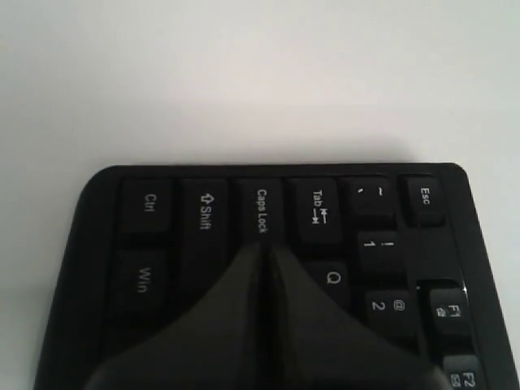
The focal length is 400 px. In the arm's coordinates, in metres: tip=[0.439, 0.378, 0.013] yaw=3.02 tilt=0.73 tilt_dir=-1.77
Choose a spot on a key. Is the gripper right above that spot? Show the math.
Key: at (145, 198)
Spot straight below the gripper: (258, 296)
Offset right in the image ≈ -0.039 m
Offset up in the image ≈ 0.030 m
Image right, in the arm's axes = (cos(yaw), sin(yaw)) = (cos(3.02), sin(3.02)) = (-0.993, 0.121)
Image up, in the arm's axes = (-sin(yaw), cos(yaw)) = (-0.121, -0.993)
Move = offset right · image right + offset up · image up = -0.039 · (-0.993, 0.121) + 0.030 · (-0.121, -0.993) = (0.035, -0.035) m
Target = tip + move = (0.439, 0.378) + (0.035, -0.035) = (0.474, 0.343) m
Distance to move = √(0.035² + (-0.035)²) = 0.049 m
Lined up (within 0.02 m)? 0.049 ≥ 0.02, so no
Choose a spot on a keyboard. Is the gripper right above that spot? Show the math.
Keyboard: at (385, 236)
Spot straight below the gripper: (258, 296)
Offset right in the image ≈ 0.040 m
Offset up in the image ≈ 0.018 m
Image right, in the arm's axes = (cos(yaw), sin(yaw)) = (cos(3.02), sin(3.02)) = (-0.993, 0.121)
Image up, in the arm's axes = (-sin(yaw), cos(yaw)) = (-0.121, -0.993)
Move = offset right · image right + offset up · image up = 0.040 · (-0.993, 0.121) + 0.018 · (-0.121, -0.993) = (-0.042, -0.013) m
Target = tip + move = (0.439, 0.378) + (-0.042, -0.013) = (0.397, 0.365) m
Distance to move = √((-0.042)² + (-0.013)²) = 0.044 m
Lined up (within 0.02 m)? 0.044 ≥ 0.02, so no
